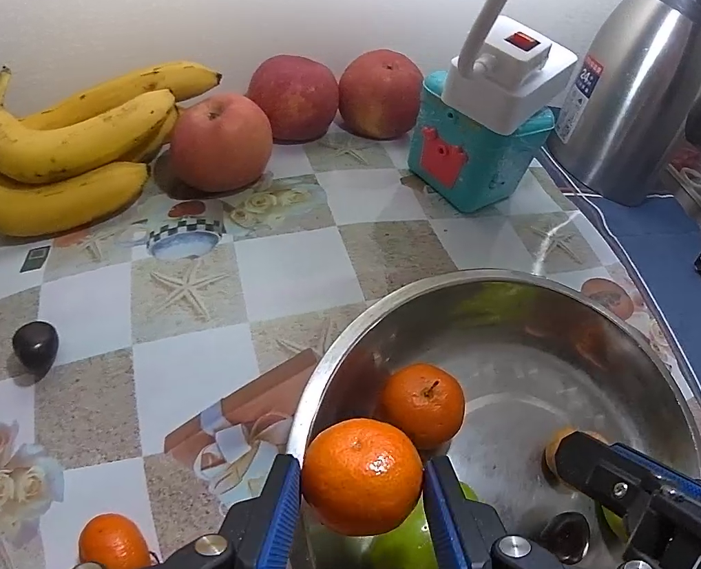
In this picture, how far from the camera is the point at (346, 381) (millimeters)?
185 millimeters.
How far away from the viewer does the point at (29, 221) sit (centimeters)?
23.8 centimeters.
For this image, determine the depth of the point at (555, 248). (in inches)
11.8 inches.
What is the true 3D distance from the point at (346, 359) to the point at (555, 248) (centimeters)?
20.6 centimeters.
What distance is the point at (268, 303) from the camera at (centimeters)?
23.6 centimeters.
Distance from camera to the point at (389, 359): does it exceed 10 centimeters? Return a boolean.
True
